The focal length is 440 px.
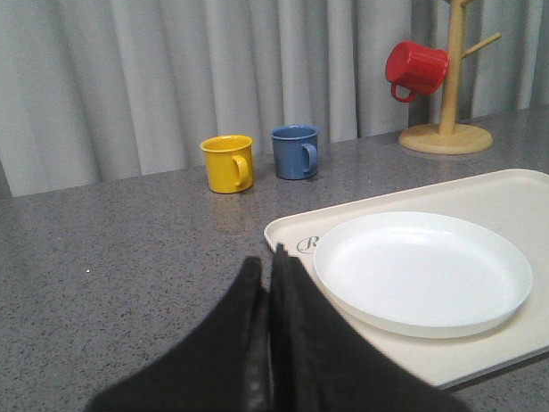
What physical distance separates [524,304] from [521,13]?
71.1cm

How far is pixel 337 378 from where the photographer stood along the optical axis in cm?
6.6

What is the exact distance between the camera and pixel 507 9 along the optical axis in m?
0.816

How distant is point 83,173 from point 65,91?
132 millimetres

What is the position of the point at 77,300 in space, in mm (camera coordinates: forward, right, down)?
(424, -187, 90)

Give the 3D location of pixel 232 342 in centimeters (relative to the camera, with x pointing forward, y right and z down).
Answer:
(7.6, -0.7, 2.3)

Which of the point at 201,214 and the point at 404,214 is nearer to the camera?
the point at 404,214

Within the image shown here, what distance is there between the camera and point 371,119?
834 millimetres

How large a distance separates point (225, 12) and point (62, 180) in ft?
1.228

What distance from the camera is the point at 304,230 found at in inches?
19.98

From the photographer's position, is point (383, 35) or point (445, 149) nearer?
point (445, 149)

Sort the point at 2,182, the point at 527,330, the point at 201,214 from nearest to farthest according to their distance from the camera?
1. the point at 527,330
2. the point at 201,214
3. the point at 2,182

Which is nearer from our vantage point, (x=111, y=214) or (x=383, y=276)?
(x=383, y=276)

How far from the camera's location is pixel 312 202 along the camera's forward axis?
0.583 meters

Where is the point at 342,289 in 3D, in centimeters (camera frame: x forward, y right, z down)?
(39.5, 6.1, 7.4)

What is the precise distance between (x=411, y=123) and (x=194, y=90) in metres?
0.435

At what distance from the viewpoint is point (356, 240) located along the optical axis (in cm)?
46.5

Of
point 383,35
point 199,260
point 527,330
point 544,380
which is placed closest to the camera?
point 544,380

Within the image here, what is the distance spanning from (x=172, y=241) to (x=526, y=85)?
2.614 ft

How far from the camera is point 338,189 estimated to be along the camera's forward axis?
61.5cm

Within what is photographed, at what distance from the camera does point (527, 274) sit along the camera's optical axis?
365 millimetres

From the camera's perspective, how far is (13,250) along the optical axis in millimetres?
532

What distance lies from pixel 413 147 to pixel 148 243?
46.9 centimetres
